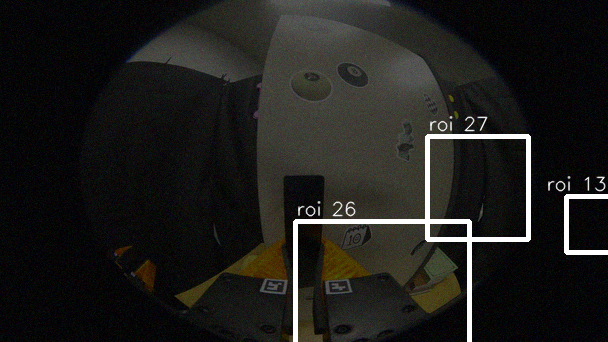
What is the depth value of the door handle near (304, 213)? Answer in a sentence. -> From the lens, the door handle near (304, 213) is about 4.4 inches away.
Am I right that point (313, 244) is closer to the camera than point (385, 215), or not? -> yes
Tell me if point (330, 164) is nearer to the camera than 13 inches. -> yes
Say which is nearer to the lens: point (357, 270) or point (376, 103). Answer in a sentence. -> When point (357, 270) and point (376, 103) are compared by distance to the camera, the closer is point (357, 270).
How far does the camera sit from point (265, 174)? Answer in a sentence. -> As far as I can tell, point (265, 174) is 5.0 inches from the camera.
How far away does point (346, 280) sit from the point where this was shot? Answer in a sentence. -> Measured from the camera, point (346, 280) is 2.5 inches away.
